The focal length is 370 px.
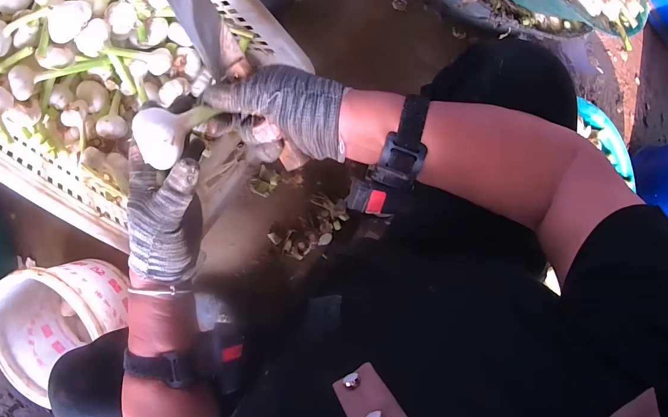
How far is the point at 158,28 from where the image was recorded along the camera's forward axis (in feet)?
1.44

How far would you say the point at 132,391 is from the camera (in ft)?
0.89

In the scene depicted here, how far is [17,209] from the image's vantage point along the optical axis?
2.098ft

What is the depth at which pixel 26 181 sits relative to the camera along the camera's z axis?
29.0 centimetres

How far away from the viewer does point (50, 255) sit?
0.66 metres

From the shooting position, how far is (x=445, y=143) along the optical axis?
291mm

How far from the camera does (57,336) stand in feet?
1.99

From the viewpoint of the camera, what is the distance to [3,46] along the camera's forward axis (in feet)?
0.96

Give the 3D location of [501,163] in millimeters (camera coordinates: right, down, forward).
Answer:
(141, -35, 283)

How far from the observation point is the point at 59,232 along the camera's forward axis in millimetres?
694
